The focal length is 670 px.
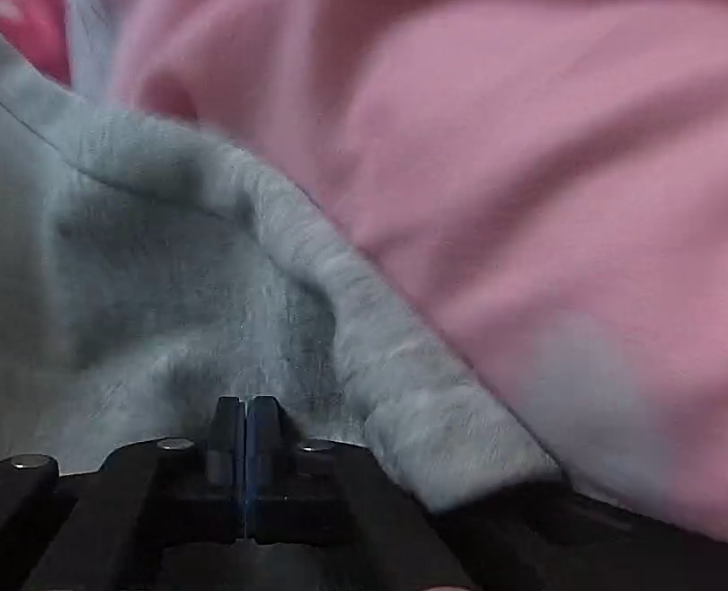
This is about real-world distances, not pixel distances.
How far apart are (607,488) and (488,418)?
0.067 ft

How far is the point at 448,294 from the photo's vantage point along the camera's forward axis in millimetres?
103

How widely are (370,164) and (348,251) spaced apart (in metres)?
0.016

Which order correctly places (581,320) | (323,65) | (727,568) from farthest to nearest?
1. (323,65)
2. (581,320)
3. (727,568)

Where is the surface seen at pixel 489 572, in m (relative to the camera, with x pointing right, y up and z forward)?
(0.016, -0.033, 0.074)

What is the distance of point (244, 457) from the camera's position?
102mm

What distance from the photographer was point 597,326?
8.7 centimetres

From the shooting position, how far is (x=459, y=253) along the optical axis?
0.103m

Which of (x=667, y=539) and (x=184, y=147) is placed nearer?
(x=667, y=539)

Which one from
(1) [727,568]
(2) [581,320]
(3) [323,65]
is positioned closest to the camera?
(1) [727,568]

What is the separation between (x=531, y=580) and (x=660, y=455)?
2.7 cm

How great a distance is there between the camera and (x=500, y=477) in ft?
0.267

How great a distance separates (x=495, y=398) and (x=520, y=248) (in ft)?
0.071

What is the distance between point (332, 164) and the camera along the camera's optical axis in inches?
4.77

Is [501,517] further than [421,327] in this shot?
No

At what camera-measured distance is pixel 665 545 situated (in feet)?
0.233

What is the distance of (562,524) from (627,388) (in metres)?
0.019

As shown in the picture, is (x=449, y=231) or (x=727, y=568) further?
(x=449, y=231)

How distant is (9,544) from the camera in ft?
0.217

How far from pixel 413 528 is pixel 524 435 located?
21 millimetres

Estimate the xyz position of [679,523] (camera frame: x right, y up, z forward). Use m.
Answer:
(0.043, -0.031, 0.080)

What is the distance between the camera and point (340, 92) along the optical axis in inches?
4.75

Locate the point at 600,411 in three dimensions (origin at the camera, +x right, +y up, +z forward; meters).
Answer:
(0.032, -0.016, 0.087)
